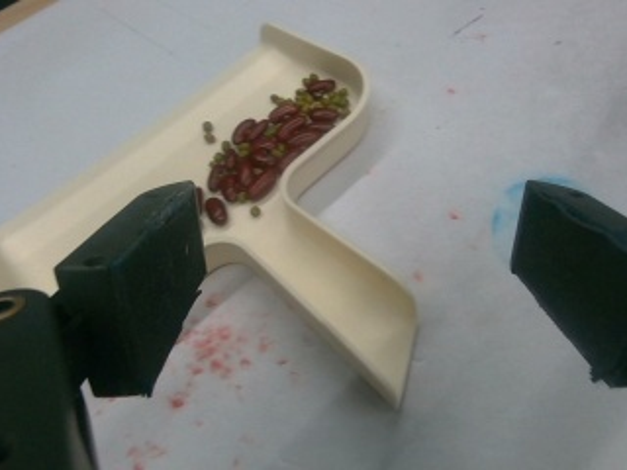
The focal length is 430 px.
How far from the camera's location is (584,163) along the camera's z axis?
16.2 centimetres

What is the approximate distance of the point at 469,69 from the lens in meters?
0.204

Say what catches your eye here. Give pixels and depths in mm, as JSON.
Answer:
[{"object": "beans", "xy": [277, 147], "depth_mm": 194}]

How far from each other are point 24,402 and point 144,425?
0.339 feet

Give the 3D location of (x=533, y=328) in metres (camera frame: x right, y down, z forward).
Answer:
(0.071, 0.030, 0.133)

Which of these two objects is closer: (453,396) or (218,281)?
(453,396)

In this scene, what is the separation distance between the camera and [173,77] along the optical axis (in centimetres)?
25.1

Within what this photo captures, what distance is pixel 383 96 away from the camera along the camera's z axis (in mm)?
206

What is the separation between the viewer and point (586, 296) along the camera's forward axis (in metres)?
0.076

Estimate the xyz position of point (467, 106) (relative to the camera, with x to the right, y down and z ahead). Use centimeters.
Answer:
(7.1, -5.9, 19.1)

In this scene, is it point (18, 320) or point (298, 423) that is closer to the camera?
point (18, 320)

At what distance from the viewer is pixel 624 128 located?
16.7 cm

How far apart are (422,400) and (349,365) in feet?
0.083

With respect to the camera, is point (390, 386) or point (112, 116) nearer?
point (390, 386)

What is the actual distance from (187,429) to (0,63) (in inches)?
11.70

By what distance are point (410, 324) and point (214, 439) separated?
7.4cm

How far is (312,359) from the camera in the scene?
0.471 ft

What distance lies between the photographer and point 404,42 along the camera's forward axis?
226mm
